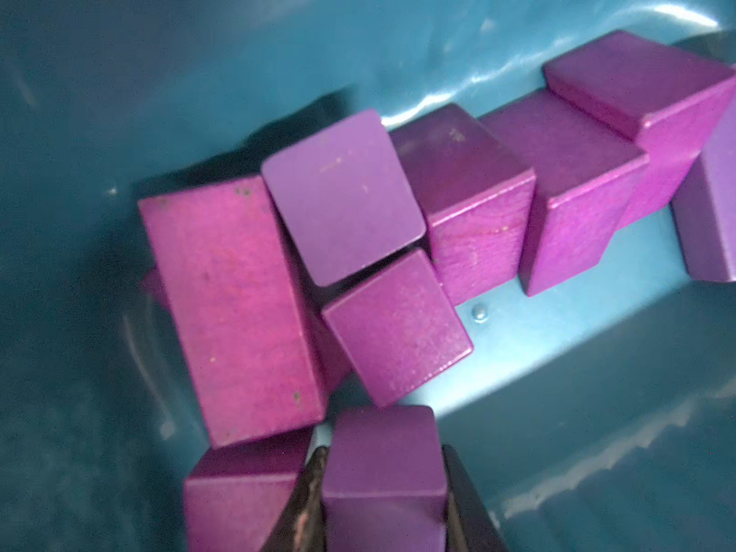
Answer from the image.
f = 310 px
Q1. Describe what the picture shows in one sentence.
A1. A gripper holds a purple block above a shiny blue container with several other purple and magenta blocks in it.

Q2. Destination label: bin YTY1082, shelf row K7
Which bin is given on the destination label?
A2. The label gives bin YTY1082.

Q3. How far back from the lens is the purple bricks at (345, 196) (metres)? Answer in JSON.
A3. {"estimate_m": 0.069}

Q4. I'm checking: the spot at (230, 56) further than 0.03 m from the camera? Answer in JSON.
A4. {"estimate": true}

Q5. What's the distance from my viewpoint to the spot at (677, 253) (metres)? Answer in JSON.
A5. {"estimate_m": 0.104}

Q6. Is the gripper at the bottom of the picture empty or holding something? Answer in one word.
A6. Holding

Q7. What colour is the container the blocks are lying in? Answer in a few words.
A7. Teal blue

